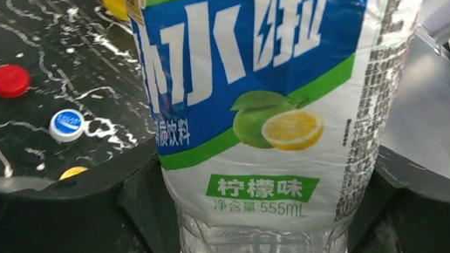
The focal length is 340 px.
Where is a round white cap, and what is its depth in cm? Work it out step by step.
Position in the image: (68, 122)
Opposite edges: (66, 109), (66, 141)
Span in the image = 141 − 109 = 32 px
Actual span ≈ 3.3 cm
Distance from the camera = focal length × actual span ÷ span in the image = 340 × 3.3 ÷ 32 = 35.1 cm
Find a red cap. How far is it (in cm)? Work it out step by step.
Position in the image: (10, 80)
Opposite edges: (10, 64), (10, 98)
Span in the image = 98 − 64 = 34 px
Actual span ≈ 3.4 cm
Distance from the camera = focal length × actual span ÷ span in the image = 340 × 3.4 ÷ 34 = 34.0 cm
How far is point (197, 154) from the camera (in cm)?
7.5
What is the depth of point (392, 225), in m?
0.077
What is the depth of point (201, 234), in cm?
9.2
